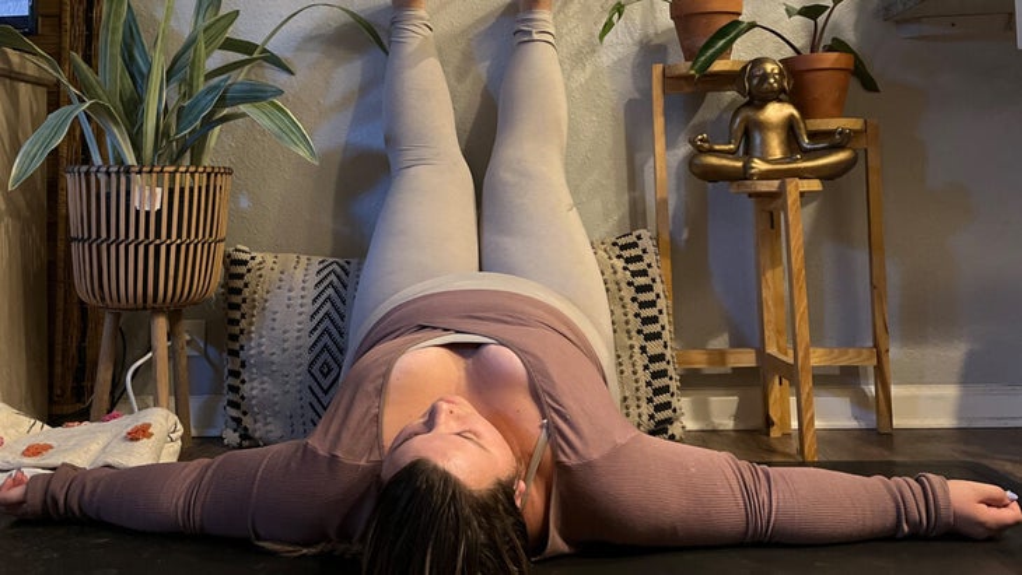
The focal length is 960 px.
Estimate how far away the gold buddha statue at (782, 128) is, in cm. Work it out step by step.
Edge pixels: (688, 160), (857, 159)
Real size ≈ 36.1 cm
Size in the image = √((857 - 688)² + (160 - 159)²) = 169 px
Depth = focal length × real size / size in the image = 960 × 36.1 / 169 = 205.1 cm
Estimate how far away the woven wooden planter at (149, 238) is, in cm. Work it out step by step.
Edge pixels: (68, 238), (225, 238)
Real size ≈ 30.2 cm
Size in the image = 225 - 68 = 157 px
Depth = focal length × real size / size in the image = 960 × 30.2 / 157 = 184.7 cm
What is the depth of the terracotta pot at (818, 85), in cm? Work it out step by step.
Edge pixels: (782, 63), (854, 63)
Real size ≈ 15.8 cm
Size in the image = 854 - 782 = 72 px
Depth = focal length × real size / size in the image = 960 × 15.8 / 72 = 210.7 cm
